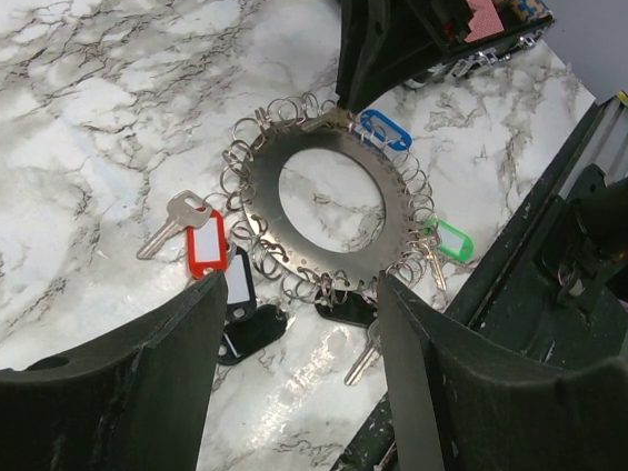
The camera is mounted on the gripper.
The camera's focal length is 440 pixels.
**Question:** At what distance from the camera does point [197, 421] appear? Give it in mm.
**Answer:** Depth: 115 mm.

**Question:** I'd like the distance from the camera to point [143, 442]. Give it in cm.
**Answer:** That's 8.1 cm.

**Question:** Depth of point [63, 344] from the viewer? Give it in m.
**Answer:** Point [63, 344] sits about 0.213 m away.

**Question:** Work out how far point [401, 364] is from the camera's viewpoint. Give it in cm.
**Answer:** Maybe 10.7 cm.

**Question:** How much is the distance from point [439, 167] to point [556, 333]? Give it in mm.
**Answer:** It comes to 173 mm.

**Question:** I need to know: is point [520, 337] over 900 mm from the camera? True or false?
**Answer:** False.

